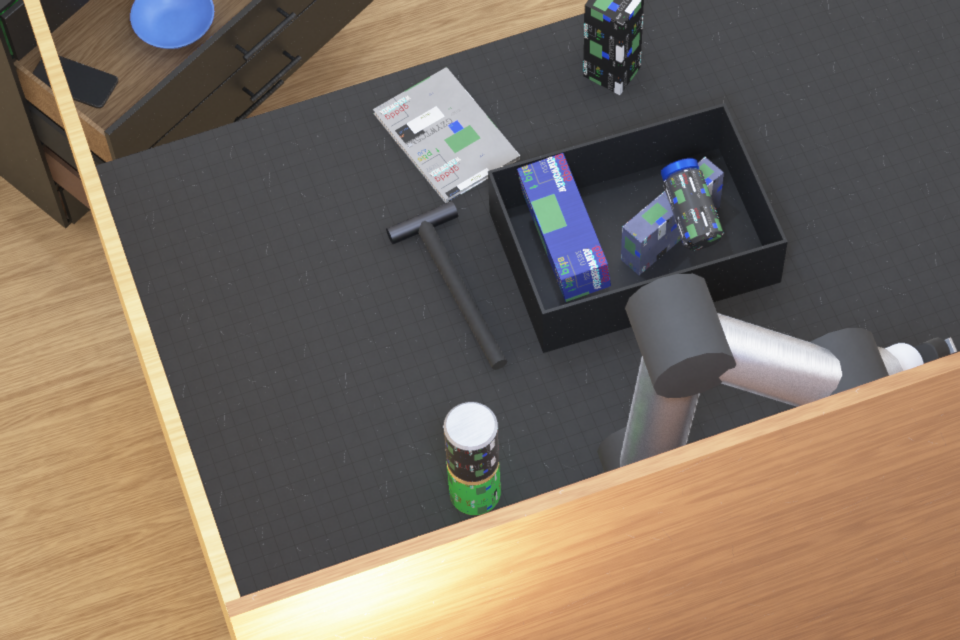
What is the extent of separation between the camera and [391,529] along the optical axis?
11.399 feet

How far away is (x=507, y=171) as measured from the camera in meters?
3.634

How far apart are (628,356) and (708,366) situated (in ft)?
1.922

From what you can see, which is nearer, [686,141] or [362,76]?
[686,141]

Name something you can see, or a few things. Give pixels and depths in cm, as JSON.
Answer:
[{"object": "jar", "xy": [691, 204], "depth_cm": 355.3}, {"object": "box", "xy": [564, 227], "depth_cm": 354.0}]

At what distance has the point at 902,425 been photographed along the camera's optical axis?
3.007 metres

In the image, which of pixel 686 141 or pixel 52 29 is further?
pixel 52 29

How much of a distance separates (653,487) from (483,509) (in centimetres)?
60.6

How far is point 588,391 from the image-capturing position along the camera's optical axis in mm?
3574

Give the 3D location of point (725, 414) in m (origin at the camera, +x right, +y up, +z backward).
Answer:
(0.361, -0.139, -3.549)

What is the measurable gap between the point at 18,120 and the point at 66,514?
70.7 centimetres

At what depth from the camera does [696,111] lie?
3.666m

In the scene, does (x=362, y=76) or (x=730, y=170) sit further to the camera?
(x=362, y=76)

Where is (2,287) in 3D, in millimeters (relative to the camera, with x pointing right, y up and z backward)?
(-895, 61, -4526)

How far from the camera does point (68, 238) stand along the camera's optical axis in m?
4.575

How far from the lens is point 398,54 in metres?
4.760

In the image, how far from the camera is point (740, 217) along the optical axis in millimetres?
3709

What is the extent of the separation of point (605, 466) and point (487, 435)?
202 mm
